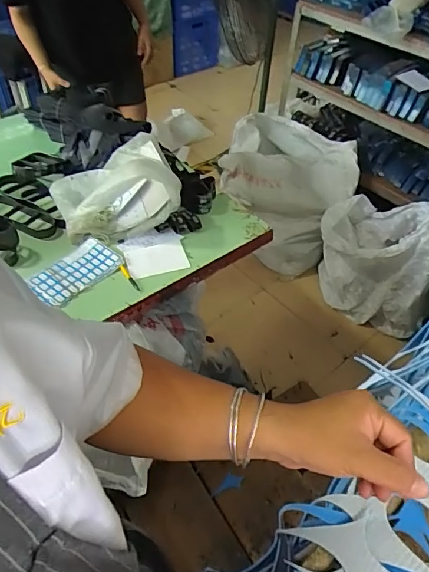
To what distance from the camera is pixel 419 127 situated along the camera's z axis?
169.6 centimetres

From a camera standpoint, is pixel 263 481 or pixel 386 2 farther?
pixel 386 2

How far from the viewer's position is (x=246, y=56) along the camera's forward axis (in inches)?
80.04

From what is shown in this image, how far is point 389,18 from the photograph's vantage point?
1502 mm

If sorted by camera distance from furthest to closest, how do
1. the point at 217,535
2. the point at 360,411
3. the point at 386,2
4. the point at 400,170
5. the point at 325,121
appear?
the point at 325,121, the point at 400,170, the point at 386,2, the point at 217,535, the point at 360,411

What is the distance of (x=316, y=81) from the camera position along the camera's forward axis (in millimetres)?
1786

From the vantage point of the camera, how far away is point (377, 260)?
1.752 metres

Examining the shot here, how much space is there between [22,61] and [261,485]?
6.453 ft

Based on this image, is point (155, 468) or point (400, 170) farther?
point (400, 170)

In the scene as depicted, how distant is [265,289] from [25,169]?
1152 millimetres

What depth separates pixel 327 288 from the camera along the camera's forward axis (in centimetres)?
191.5

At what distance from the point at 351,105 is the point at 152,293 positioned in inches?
51.71

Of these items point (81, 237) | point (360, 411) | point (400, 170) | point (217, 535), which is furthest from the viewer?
point (400, 170)

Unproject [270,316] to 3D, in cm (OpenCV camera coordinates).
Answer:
(24.5, 13.3, 193.9)

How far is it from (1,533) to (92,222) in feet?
3.231

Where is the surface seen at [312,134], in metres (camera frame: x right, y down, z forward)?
(0.418, -0.644, 1.879)

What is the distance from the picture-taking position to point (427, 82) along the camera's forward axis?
1.595 m

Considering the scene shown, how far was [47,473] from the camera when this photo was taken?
0.654 ft

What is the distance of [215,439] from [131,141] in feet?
3.102

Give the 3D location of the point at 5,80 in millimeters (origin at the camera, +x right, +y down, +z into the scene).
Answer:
(-980, -963, 2069)

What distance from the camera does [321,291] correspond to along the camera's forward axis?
192.5cm

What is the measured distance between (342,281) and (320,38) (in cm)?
100.1
